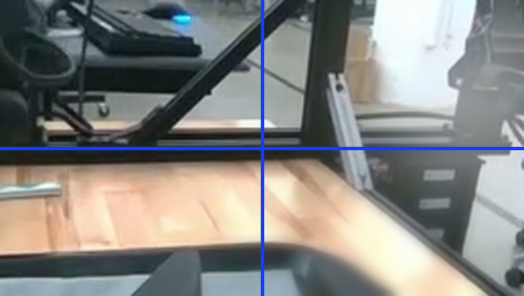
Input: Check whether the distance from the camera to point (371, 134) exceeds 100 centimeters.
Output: No.
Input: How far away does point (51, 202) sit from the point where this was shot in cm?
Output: 61.3 centimeters.
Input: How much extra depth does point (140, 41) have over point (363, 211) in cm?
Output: 38.4 centimeters.
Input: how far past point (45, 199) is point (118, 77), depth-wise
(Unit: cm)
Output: 36.9 centimeters.
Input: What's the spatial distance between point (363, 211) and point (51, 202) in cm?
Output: 31.0 centimeters.
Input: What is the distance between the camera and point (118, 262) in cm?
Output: 48.3 centimeters.
